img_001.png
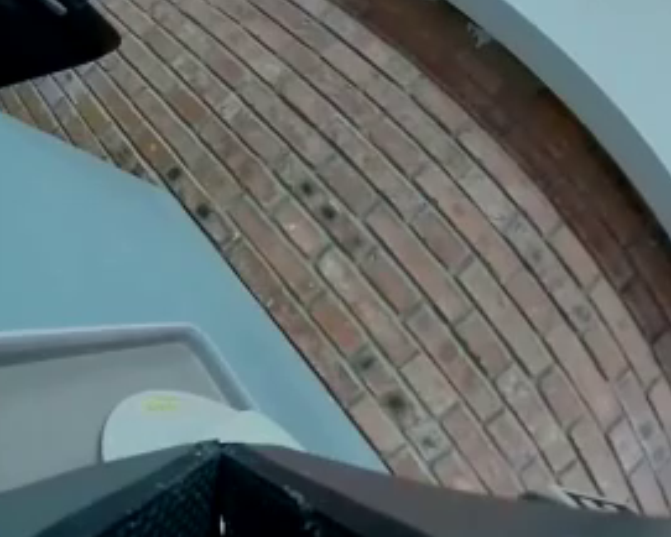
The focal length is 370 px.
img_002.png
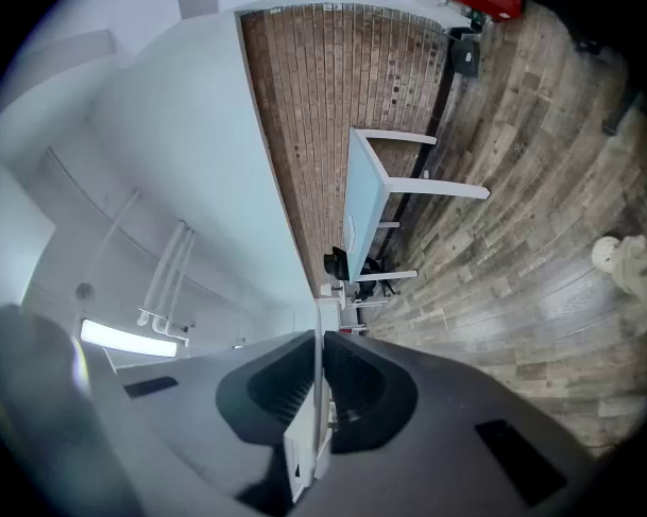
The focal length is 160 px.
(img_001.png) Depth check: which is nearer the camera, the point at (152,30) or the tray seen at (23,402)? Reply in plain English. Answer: The closer one is the tray seen at (23,402).
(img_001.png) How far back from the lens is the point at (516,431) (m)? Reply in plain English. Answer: Roughly 0.683 m from the viewpoint.
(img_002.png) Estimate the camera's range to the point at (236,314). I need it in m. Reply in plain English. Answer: Around 3.415 m.
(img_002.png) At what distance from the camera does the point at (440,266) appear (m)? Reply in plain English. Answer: That's 1.285 m.
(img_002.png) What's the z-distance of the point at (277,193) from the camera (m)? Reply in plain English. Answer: 1.499 m, roughly.
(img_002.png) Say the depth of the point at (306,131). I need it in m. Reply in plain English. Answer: Roughly 1.101 m from the viewpoint.
